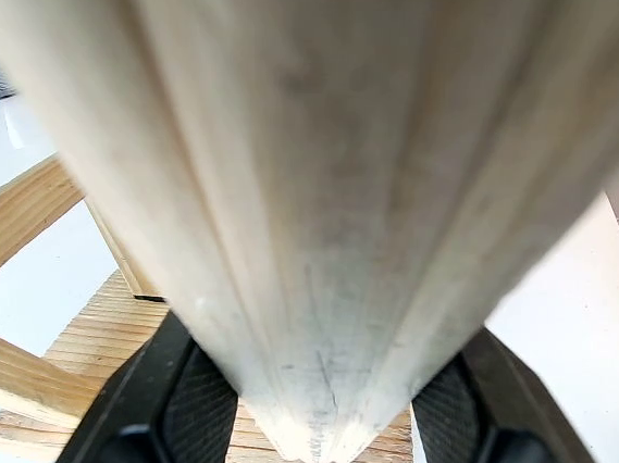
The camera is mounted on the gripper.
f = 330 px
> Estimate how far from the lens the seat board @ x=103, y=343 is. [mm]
Estimated at 177 millimetres.
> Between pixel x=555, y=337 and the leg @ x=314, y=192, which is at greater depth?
Pixel x=555, y=337 is deeper.
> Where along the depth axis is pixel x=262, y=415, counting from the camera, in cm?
Looks like 8.0 centimetres.
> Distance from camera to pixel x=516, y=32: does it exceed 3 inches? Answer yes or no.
No.
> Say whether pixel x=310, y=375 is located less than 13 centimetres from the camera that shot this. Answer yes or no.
Yes.
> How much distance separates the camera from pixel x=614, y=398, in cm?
It's roughly 21.6 centimetres from the lens.
